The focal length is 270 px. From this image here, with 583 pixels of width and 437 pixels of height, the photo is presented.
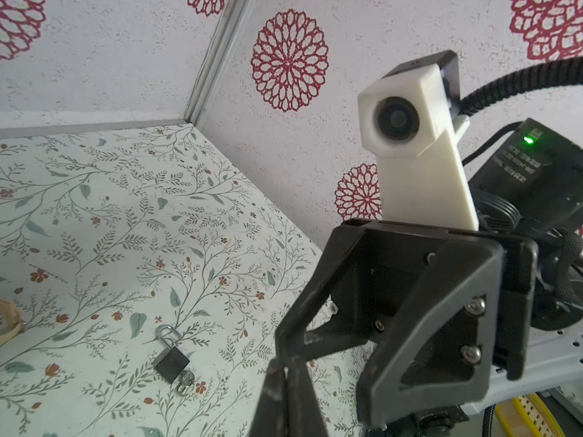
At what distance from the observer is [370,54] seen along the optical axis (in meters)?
0.586

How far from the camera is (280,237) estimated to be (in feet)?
2.155

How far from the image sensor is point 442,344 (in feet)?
0.411

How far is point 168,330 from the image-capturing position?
0.376 meters

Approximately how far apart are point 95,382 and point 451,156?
1.274 feet

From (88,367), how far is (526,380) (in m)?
0.535

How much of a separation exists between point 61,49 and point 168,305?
0.441 meters

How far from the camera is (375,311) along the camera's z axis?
0.167 metres

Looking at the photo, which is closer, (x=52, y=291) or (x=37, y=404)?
(x=37, y=404)

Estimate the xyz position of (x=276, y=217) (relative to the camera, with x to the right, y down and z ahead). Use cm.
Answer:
(-4.2, -0.2, 69.9)

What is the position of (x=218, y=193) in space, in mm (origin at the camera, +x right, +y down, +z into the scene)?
(-173, -54, 631)

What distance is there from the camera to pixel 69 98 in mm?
515

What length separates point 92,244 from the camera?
39.1 cm

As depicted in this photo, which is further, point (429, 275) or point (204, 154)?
point (204, 154)

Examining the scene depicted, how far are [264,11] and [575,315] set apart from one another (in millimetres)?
743

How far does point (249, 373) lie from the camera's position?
401 millimetres

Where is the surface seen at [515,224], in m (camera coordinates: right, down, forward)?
(0.141, 0.004, 0.170)

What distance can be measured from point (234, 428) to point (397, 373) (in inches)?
13.32

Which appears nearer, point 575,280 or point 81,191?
point 575,280

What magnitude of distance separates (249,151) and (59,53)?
43.6 centimetres

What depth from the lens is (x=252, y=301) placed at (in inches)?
19.26

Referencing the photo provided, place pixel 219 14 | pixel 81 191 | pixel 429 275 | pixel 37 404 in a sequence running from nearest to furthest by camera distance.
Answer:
pixel 429 275 < pixel 37 404 < pixel 81 191 < pixel 219 14

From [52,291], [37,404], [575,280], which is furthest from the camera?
[52,291]
